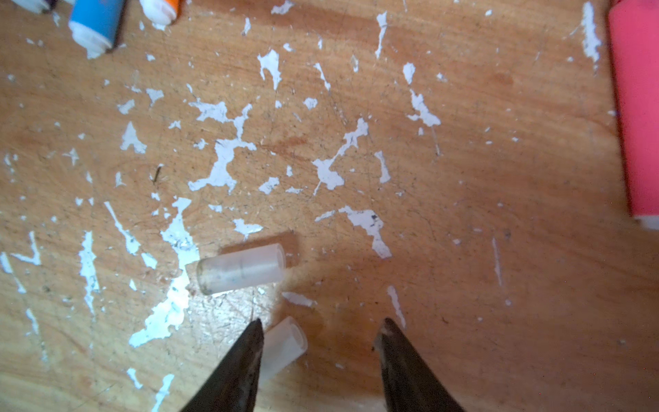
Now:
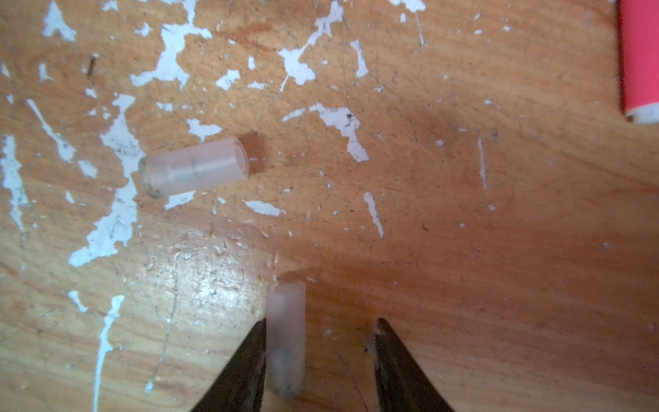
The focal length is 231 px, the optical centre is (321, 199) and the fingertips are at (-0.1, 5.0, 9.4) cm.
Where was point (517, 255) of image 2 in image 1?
[534, 350]
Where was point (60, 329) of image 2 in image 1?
[118, 403]
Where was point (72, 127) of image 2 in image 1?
[139, 224]
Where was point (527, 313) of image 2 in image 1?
[547, 407]
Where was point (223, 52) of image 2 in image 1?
[266, 162]
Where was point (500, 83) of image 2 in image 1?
[510, 188]
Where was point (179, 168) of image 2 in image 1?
[230, 271]
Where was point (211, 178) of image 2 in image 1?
[256, 280]
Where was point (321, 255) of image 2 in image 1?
[349, 344]
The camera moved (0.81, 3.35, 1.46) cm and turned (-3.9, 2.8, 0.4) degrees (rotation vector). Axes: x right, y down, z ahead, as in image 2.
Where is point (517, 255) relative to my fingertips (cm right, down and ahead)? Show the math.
Match in image 1: (534, 350)
Lens distortion: small, but non-square pixels can throw off triangulation
Estimated depth ≈ 10.0 cm
Right of the camera = (x − centre x) × depth / focal length = (517 − 321) × 10.0 / 231 = 8.5 cm
Down from the camera = (y − centre y) × depth / focal length = (255 − 199) × 10.0 / 231 = 2.4 cm
From the fingertips = (right, down, depth) − fingertips = (8.5, 2.4, 10.0) − (-0.1, 5.0, 9.4) = (8.6, -2.6, 0.6) cm
Between the fingers? no
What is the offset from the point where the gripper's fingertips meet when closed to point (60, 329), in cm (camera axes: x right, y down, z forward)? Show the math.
Match in image 1: (118, 403)
Lens distortion: small, but non-square pixels can throw off triangulation
Estimated depth ≈ 9.7 cm
Right of the camera ≈ -11.1 cm
Down from the camera ≈ 5.2 cm
From the fingertips = (right, down, depth) − fingertips = (-11.1, 5.2, 9.7) − (-0.1, 5.0, 9.4) = (-11.0, 0.2, 0.3) cm
Between the fingers? no
